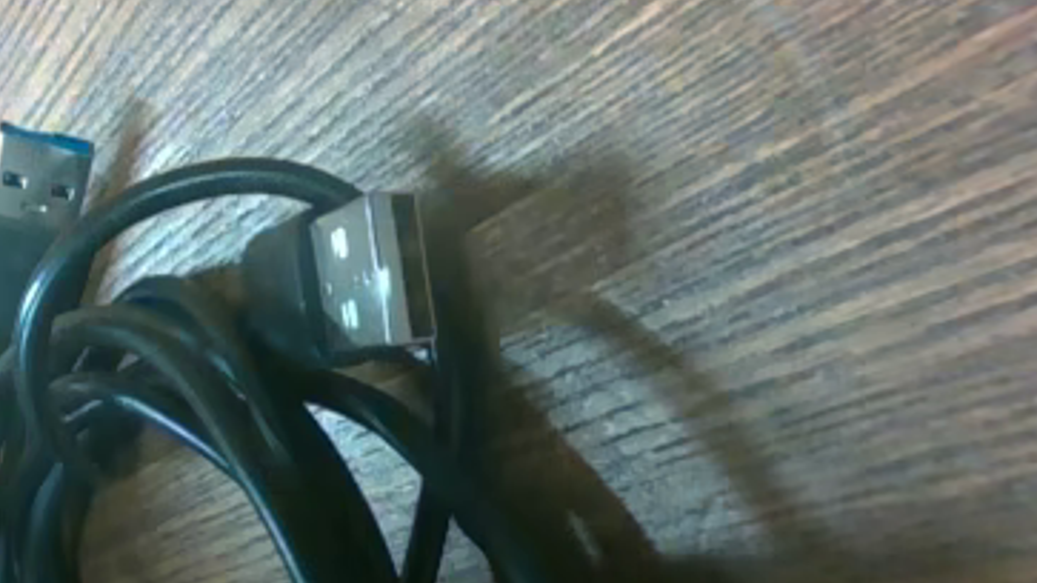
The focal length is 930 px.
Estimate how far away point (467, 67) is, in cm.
8.8
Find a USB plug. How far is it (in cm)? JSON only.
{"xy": [29, 207], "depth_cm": 12.7}
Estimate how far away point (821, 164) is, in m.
0.069
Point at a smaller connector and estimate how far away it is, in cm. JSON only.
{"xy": [335, 264], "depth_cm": 8.7}
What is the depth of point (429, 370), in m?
0.092
